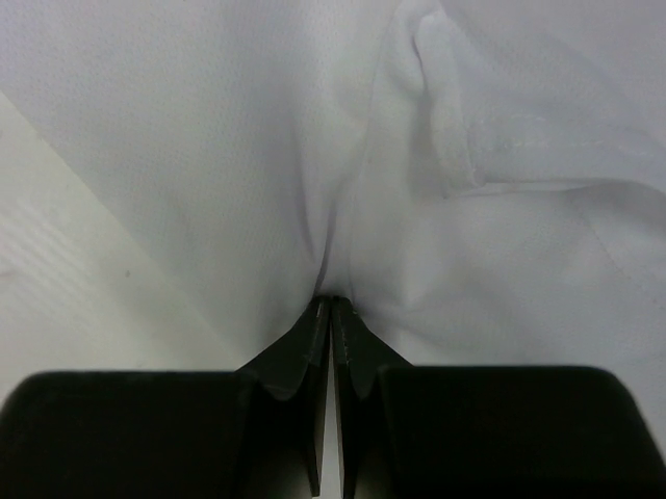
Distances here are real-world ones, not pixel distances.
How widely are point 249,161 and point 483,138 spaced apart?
0.070 m

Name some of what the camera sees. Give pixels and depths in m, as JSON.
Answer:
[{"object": "plain white t-shirt", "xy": [208, 156], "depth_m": 0.121}]

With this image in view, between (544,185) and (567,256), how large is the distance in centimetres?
2.9

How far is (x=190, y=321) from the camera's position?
5.90 inches

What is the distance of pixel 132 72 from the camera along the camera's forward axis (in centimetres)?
11.1

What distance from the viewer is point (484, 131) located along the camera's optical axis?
0.119 meters

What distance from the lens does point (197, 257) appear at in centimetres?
13.6

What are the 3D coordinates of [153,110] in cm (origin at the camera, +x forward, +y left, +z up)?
(11.5, 5.0, 3.9)

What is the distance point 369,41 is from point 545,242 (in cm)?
8.6

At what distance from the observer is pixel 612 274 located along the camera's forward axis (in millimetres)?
142

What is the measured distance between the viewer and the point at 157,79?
112mm

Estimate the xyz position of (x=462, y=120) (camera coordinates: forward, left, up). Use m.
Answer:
(0.118, -0.039, 0.037)

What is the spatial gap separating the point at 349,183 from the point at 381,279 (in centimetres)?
3.6

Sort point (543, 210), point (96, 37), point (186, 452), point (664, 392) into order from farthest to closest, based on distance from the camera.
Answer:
point (664, 392)
point (543, 210)
point (96, 37)
point (186, 452)

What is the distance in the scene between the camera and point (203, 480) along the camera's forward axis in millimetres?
32

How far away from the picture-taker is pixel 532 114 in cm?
12.1

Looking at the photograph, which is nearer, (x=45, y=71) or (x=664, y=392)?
(x=45, y=71)

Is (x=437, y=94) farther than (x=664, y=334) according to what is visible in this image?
No
